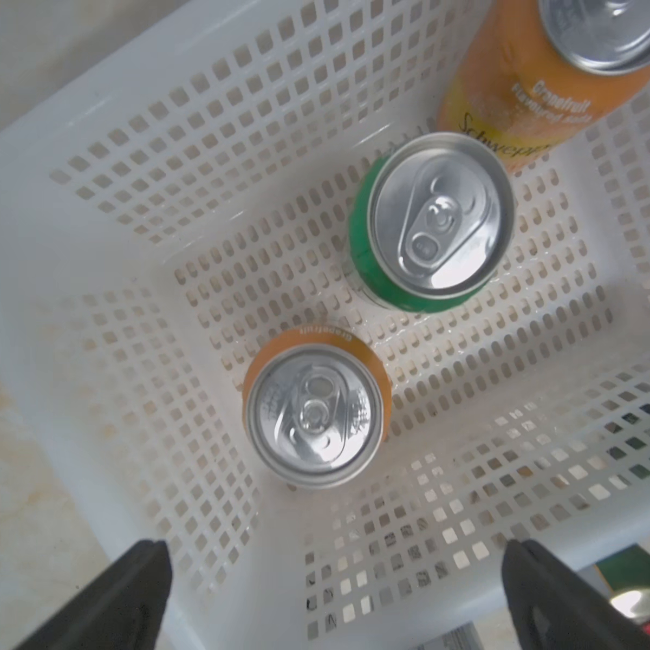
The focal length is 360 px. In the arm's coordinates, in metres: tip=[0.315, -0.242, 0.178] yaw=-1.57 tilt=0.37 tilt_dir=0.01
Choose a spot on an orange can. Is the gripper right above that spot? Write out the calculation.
Orange can: at (318, 387)
Spot straight below the gripper: (325, 462)
Gap right in the image: about -0.002 m
Gap up in the image: about 0.029 m
Image right, in the arm's axes = (cos(yaw), sin(yaw)) = (cos(-1.57), sin(-1.57)) = (0.001, -1.000)
Image up, in the arm's axes = (-sin(yaw), cos(yaw)) = (1.000, 0.001)
Move = gap right * image right + gap up * image up = -0.002 * (0.001, -1.000) + 0.029 * (1.000, 0.001) = (0.029, 0.002) m
New position = tip + move = (0.315, -0.242) + (0.029, 0.002) = (0.344, -0.240) m
Length of the move = sqrt(0.029^2 + 0.002^2) = 0.029 m
Lined up (within 0.02 m)? 0.029 >= 0.02, so no
